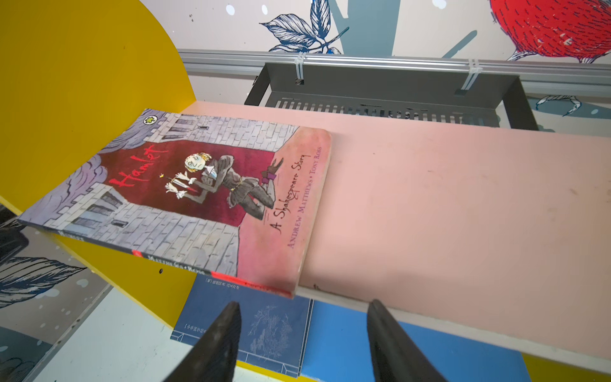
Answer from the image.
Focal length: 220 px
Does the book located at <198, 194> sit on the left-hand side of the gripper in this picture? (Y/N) Y
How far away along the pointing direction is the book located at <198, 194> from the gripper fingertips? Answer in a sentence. Only counting the approach direction, the book located at <198, 194> is forward of the fingertip plane by 7.7 centimetres.
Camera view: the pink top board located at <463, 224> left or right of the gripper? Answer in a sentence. The side of the gripper that the pink top board located at <463, 224> is on is the right.
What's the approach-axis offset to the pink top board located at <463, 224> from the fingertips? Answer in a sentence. Moving straight along its axis, the tool tip reaches the level of the pink top board located at <463, 224> after 5.5 centimetres.
